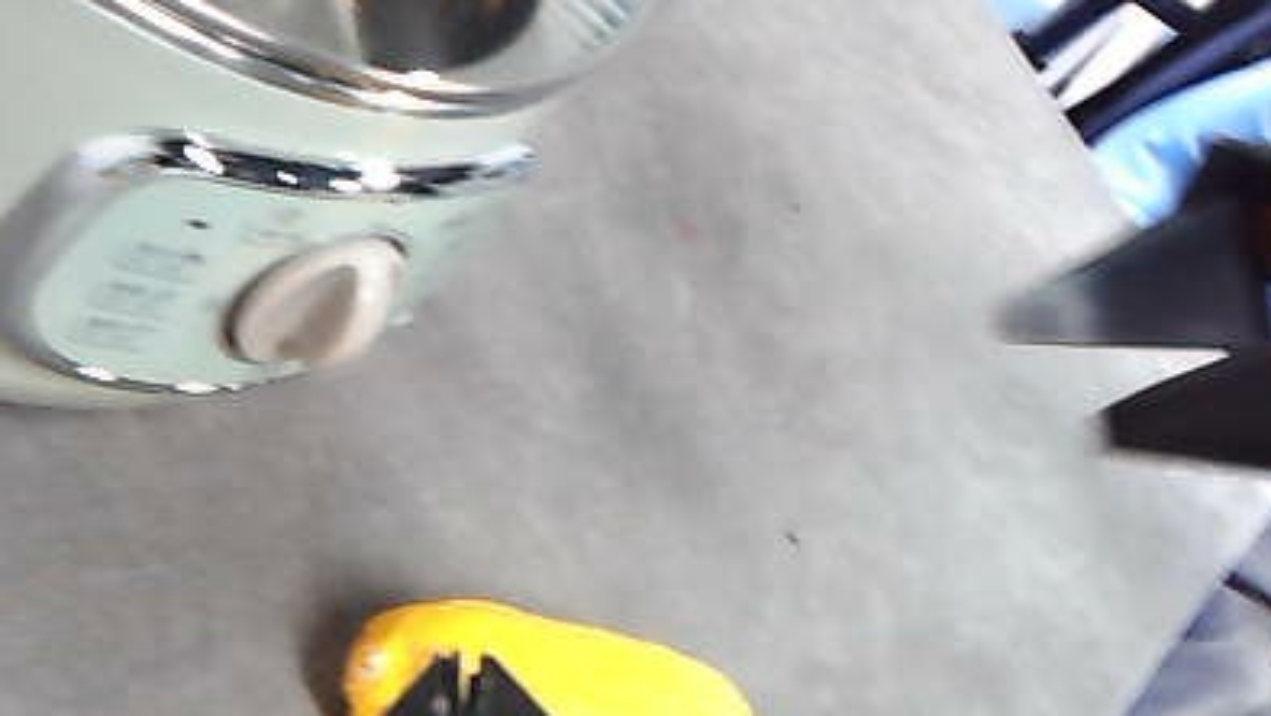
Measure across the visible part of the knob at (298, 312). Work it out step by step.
True size: about 3.7 cm
Edge pixels: (231, 332), (399, 284)
Size in pixels = sqrt((399 - 231)^2 + (332 - 284)^2) = 175 px
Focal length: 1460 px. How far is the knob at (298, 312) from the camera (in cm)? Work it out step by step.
Depth = focal length * true size / size in pixels = 1460 * 3.7 / 175 = 30.9 cm
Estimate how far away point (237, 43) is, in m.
0.251
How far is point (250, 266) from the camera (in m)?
0.288
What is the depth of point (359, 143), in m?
0.276
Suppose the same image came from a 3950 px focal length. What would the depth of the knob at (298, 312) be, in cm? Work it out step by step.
Depth = focal length * true size / size in pixels = 3950 * 3.7 / 175 = 83.5 cm
